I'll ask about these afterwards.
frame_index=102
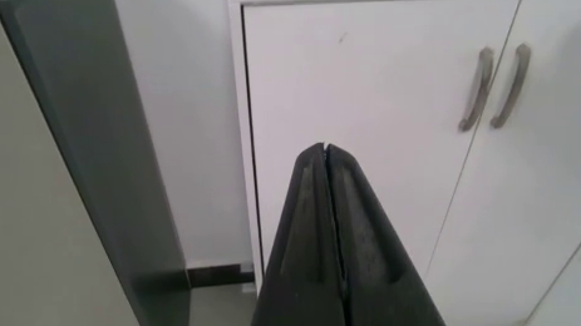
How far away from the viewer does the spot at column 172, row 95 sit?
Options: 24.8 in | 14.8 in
24.8 in
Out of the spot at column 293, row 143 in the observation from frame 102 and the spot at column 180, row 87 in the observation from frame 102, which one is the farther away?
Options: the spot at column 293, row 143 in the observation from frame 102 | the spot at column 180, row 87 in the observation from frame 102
the spot at column 180, row 87 in the observation from frame 102
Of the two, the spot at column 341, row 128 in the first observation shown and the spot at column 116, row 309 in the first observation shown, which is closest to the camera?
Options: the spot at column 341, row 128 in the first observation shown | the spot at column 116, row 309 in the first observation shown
the spot at column 341, row 128 in the first observation shown
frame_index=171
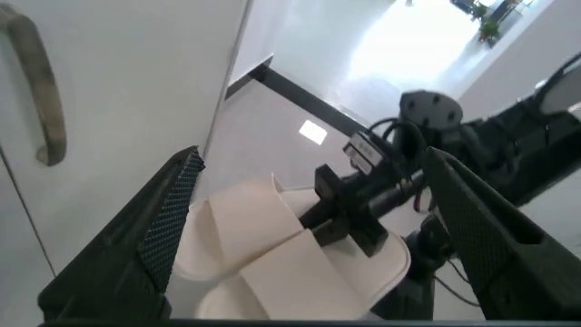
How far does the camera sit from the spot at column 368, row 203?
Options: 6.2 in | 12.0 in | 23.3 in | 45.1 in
12.0 in
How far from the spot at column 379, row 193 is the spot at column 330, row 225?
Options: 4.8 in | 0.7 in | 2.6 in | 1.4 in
2.6 in
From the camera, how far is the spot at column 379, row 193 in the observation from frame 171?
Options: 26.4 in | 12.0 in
12.0 in
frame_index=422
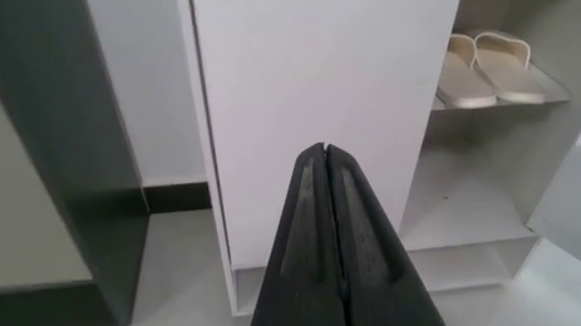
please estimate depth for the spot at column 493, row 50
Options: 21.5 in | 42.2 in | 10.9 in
21.5 in
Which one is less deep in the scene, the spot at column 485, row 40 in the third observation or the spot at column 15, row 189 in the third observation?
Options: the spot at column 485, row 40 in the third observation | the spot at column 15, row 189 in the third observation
the spot at column 15, row 189 in the third observation
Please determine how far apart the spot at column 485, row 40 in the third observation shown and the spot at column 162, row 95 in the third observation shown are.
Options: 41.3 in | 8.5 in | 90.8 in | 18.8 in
18.8 in
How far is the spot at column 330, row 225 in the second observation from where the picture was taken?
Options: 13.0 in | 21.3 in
13.0 in
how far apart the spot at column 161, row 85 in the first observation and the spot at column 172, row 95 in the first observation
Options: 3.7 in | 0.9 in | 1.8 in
0.9 in
